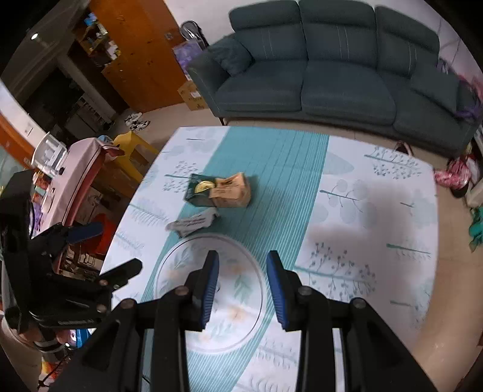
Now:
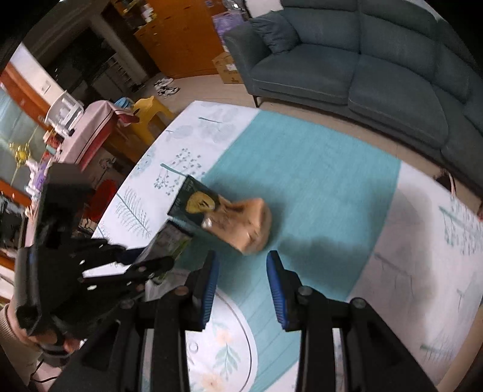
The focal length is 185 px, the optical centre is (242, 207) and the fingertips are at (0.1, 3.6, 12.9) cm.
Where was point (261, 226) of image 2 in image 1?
[245, 186]
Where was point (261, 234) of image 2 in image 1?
[246, 189]
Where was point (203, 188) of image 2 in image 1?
[205, 177]
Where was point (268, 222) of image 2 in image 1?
[248, 186]
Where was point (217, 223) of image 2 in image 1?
[219, 191]
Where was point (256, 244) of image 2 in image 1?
[244, 196]
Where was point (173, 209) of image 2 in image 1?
[187, 195]
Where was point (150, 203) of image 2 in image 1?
[163, 201]
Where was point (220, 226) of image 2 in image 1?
[221, 192]
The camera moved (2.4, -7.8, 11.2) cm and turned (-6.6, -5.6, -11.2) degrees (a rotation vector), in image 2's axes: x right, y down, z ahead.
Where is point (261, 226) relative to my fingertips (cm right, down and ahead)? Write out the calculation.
In image 1: (245, 186)
Lens distortion: small
Corrected for the turn = (245, 186) rotated by (6.6, 5.6, 11.2) degrees = (270, 167)
Disparity in y = 167 − 226 = -59 px
Pixels from centre = 167 − 207 = -40 px
Depth = (focal length × move down − pixels from centre × move ahead) ÷ disparity = (185 × (-7.8) − (-40) × 11.2) ÷ (-59) = (-1443 − (-448)) ÷ (-59) = -995 ÷ (-59) = 16.9 cm
Right of the camera = (x − centre x) × depth ÷ focal length = (261 − 242) × 16.9 ÷ 185 = 1.7 cm
Down from the camera = (y − centre y) × depth ÷ focal length = (226 − 207) × 16.9 ÷ 185 = 1.7 cm
Offset = (right, down, depth) − fingertips = (1.7, 1.7, 16.9) − (0.1, 3.6, 12.9) = (1.6, -1.9, 4.0) cm
If I closed now, would that point be between the fingertips? no
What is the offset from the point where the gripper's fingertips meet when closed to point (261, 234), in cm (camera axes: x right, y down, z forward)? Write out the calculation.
In image 1: (246, 189)
Lens distortion: small
Corrected for the turn = (246, 189) rotated by (6.6, 5.6, 11.2) degrees = (270, 170)
Disparity in y = 170 − 234 = -64 px
Pixels from centre = 170 − 207 = -37 px
Depth = (focal length × move down − pixels from centre × move ahead) ÷ disparity = (185 × (-7.8) − (-37) × 11.2) ÷ (-64) = (-1443 − (-414.4)) ÷ (-64) = -1028.6 ÷ (-64) = 16.1 cm
Right of the camera = (x − centre x) × depth ÷ focal length = (261 − 242) × 16.1 ÷ 185 = 1.7 cm
Down from the camera = (y − centre y) × depth ÷ focal length = (234 − 207) × 16.1 ÷ 185 = 2.3 cm
Offset = (right, down, depth) − fingertips = (1.7, 2.3, 16.1) − (0.1, 3.6, 12.9) = (1.6, -1.3, 3.2) cm
If I closed now, would that point be between the fingertips? no
